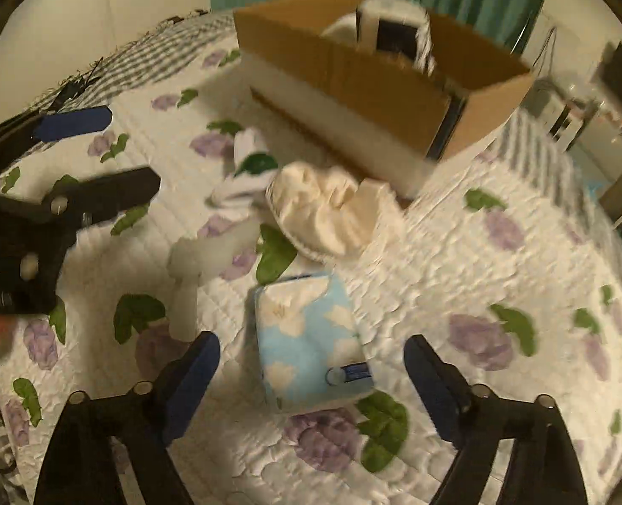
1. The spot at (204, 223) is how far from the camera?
around 6.9 in
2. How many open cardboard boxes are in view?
There is one open cardboard box.
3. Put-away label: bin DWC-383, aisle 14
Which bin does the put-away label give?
The label gives bin DWC-383.
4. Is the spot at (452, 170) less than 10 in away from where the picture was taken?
yes
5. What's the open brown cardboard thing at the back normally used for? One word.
Storage
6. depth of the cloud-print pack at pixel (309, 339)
around 4.9 in
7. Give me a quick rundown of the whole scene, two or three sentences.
A surface is covered with a white quilted cloth printed with purple flowers and green leaves, and there's checked fabric at its edges. A light blue pack with a pale print lies between dark gripper jaws, with a cream scrunched fabric item just behind it. An open cardboard box with something inside sits at the back, and another dark gripper-like device pokes in from the left.
